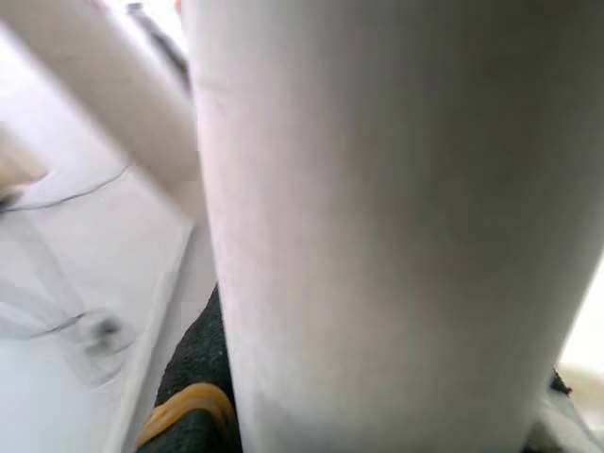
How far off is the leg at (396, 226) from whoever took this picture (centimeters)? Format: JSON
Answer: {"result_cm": 4.9}
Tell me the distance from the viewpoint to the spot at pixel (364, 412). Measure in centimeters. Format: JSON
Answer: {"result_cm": 6.1}
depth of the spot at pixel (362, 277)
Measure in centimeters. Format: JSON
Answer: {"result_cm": 5.1}
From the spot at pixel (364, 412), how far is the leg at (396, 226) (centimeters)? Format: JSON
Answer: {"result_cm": 3.2}
